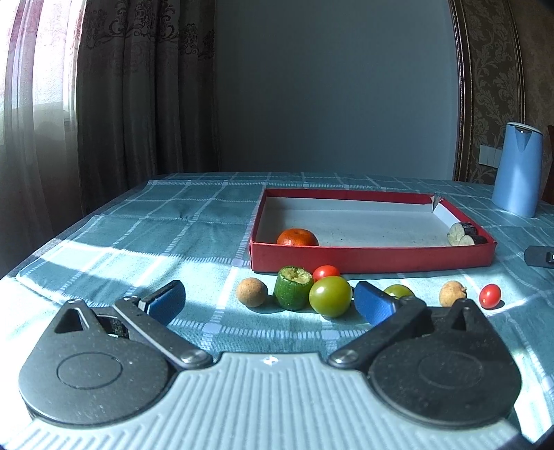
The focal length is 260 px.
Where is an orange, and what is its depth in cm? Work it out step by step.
Location: (293, 236)
Edges: (278, 237), (315, 237)
Size in the image = 315 - 278 = 37 px
Real size ~ 3.9 cm
Distance from the camera = focal length * real size / size in the image = 260 * 3.9 / 37 = 27.4 cm
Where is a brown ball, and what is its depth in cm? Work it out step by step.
Location: (251, 289)
Edges: (244, 304), (259, 280)
Size in the image = sqrt((259 - 244)**2 + (304 - 280)**2) = 28 px
Real size ~ 2.4 cm
Distance from the camera = focal length * real size / size in the image = 260 * 2.4 / 28 = 22.3 cm
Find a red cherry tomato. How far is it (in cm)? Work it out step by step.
Location: (325, 271)
Edges: (312, 275), (337, 269)
Size in the image = sqrt((337 - 312)**2 + (275 - 269)**2) = 26 px
Real size ~ 2.3 cm
Distance from the camera = focal length * real size / size in the image = 260 * 2.3 / 26 = 23.0 cm
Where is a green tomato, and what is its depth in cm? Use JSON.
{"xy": [329, 296], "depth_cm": 19.3}
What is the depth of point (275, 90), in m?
1.196
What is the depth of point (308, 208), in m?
0.425
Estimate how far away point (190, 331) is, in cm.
18.2
